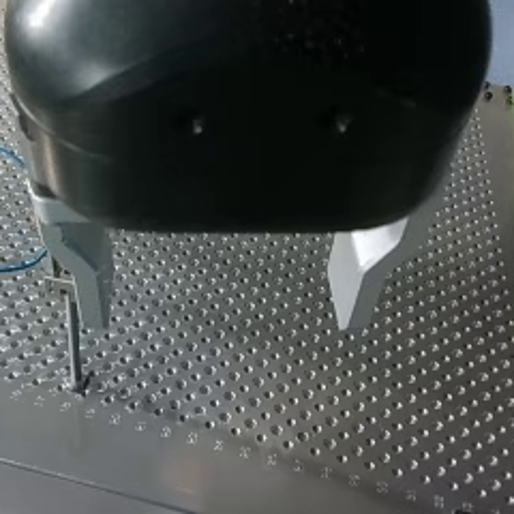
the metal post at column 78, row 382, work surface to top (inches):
4
